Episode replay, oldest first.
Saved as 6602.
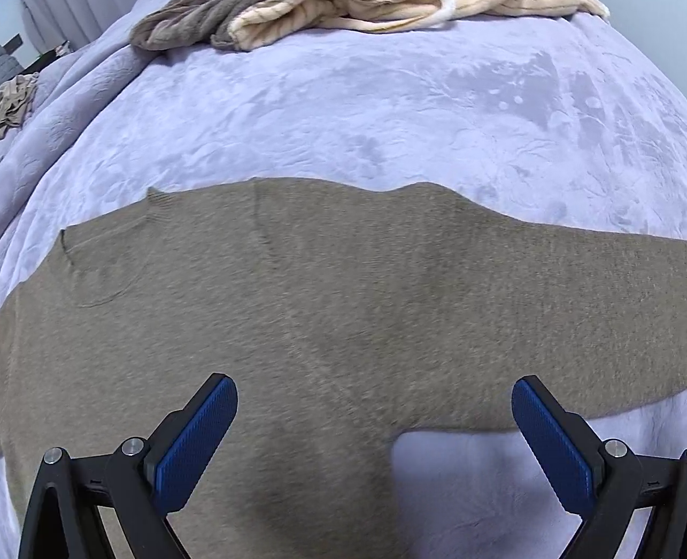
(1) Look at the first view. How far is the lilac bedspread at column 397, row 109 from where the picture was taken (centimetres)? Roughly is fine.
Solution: Approximately 25 centimeters.
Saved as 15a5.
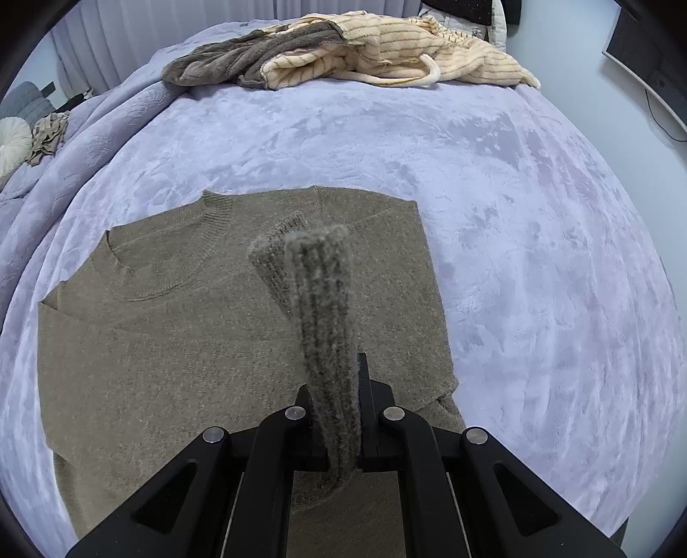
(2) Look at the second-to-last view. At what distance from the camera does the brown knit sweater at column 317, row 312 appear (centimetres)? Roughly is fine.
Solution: About 19 centimeters from the camera.
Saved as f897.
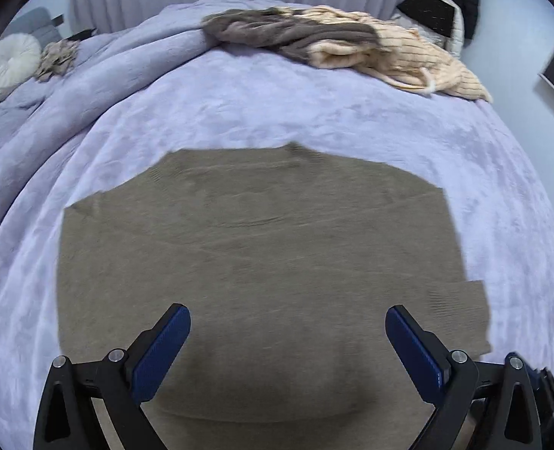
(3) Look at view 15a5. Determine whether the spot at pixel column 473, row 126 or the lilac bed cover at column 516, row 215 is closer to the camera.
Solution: The lilac bed cover at column 516, row 215 is closest.
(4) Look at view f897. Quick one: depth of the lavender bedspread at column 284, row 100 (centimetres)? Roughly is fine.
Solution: Depth: 31 centimeters.
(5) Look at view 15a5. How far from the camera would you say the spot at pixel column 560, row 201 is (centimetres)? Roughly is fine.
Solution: I'd estimate 24 centimeters.
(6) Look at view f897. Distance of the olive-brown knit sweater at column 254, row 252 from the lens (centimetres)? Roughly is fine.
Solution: The olive-brown knit sweater at column 254, row 252 sits about 20 centimeters away.
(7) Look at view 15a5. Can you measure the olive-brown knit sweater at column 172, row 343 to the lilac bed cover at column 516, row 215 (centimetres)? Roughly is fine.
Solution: That's roughly 34 centimeters.
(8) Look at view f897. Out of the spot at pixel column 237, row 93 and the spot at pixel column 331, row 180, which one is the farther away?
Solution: I'd go with the spot at pixel column 237, row 93.
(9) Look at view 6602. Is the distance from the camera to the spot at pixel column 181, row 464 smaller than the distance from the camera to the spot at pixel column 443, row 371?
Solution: Yes.
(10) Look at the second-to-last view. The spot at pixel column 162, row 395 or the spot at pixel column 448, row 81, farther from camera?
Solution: The spot at pixel column 448, row 81 is deeper.
